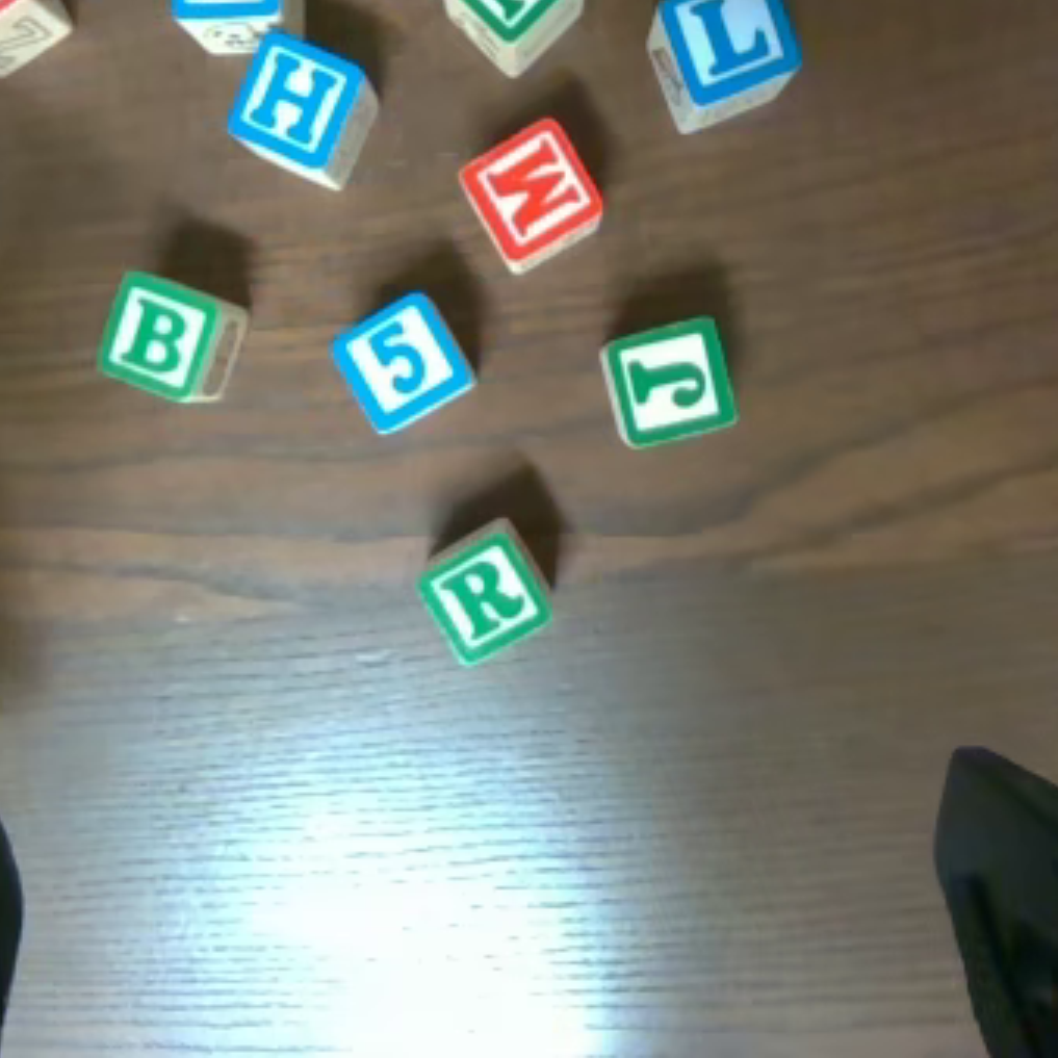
**Question:** Which way should a wrist camera swing, left or right, to re-center its view from the green-lettered cube at pixel 173,344 to the blue block at pixel 401,357?
**Answer:** right

**Question:** Reading across the image the way English is read, which one comes later, the green block at pixel 485,588 or the green-lettered cube at pixel 173,344?
**Answer:** the green block

